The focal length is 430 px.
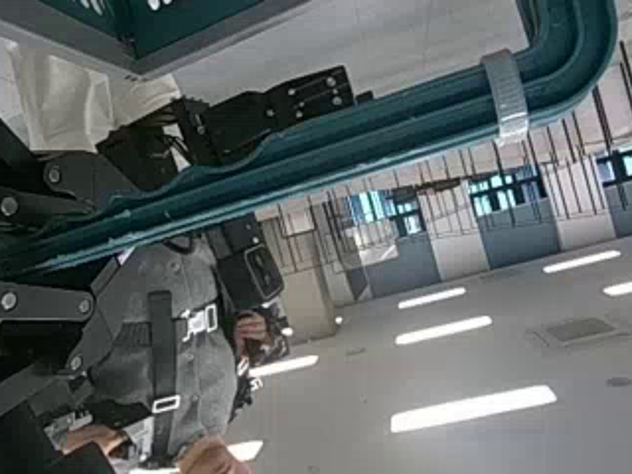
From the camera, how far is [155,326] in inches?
38.40

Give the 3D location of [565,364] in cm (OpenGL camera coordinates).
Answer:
(206.4, -105.6, -343.7)

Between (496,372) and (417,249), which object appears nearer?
(496,372)

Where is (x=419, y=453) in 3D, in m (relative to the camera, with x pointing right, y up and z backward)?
(0.706, -1.476, -2.863)

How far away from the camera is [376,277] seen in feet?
26.995

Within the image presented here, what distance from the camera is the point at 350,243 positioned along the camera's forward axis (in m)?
7.819

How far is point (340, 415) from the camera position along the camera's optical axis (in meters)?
3.857

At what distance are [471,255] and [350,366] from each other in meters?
3.905

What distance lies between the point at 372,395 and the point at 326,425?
1.849ft

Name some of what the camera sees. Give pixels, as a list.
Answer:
- teal handle bar [364, 139]

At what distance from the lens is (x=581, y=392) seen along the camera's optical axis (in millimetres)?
2948

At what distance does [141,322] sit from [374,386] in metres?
3.694

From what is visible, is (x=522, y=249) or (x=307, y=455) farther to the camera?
(x=522, y=249)

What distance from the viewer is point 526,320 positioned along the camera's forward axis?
4.720m

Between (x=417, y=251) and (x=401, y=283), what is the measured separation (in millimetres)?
676

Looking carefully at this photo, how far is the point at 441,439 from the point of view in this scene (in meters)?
2.956

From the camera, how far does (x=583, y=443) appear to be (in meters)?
2.412

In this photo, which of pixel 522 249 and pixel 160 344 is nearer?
pixel 160 344
